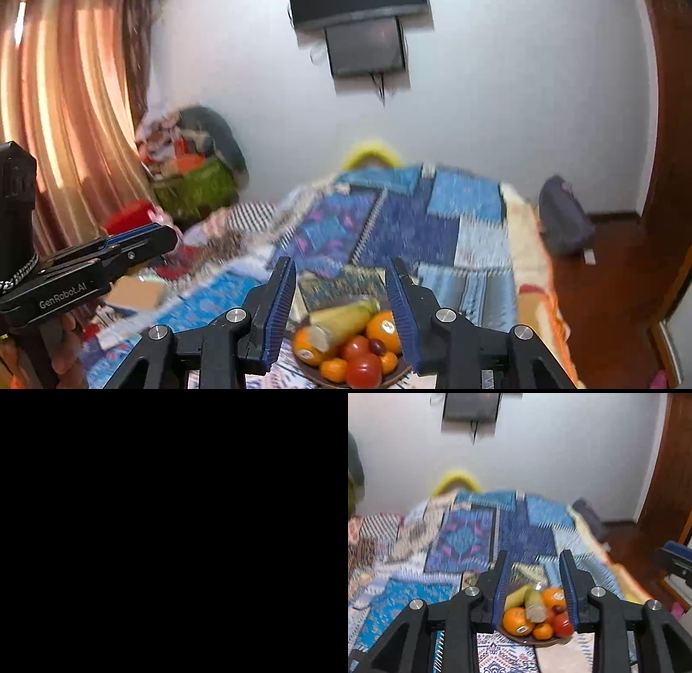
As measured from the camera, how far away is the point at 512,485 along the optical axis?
1554 millimetres

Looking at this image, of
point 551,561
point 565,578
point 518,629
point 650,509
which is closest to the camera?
point 565,578

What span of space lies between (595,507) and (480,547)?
168.8 cm

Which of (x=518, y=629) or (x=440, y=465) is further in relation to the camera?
(x=440, y=465)

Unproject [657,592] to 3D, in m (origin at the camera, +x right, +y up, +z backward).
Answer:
(1.077, -0.531, -1.188)

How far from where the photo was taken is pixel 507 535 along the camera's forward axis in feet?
2.104

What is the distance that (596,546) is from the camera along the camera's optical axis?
2.452 ft

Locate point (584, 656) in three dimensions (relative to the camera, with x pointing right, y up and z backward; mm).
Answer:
(119, -253, -306)

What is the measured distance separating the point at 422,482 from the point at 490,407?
2.557 feet

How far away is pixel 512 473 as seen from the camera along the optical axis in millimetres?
1497

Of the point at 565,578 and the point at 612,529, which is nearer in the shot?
the point at 565,578

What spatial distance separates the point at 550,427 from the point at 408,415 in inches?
44.96

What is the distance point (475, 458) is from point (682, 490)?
6.791 ft

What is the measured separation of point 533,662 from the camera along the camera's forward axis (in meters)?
0.295

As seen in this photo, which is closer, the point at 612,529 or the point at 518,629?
the point at 518,629

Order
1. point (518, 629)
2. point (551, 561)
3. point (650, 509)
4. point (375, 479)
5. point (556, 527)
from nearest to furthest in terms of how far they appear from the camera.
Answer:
point (518, 629)
point (551, 561)
point (556, 527)
point (375, 479)
point (650, 509)

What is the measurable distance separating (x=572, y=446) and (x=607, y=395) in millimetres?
643

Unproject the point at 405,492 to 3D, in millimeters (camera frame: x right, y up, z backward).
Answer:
(-938, 291, -1326)

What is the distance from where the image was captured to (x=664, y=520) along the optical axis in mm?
1715

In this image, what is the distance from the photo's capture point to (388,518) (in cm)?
79.0

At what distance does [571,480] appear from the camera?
5.502ft

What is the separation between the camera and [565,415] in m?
1.323

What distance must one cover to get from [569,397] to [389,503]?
1.763 meters
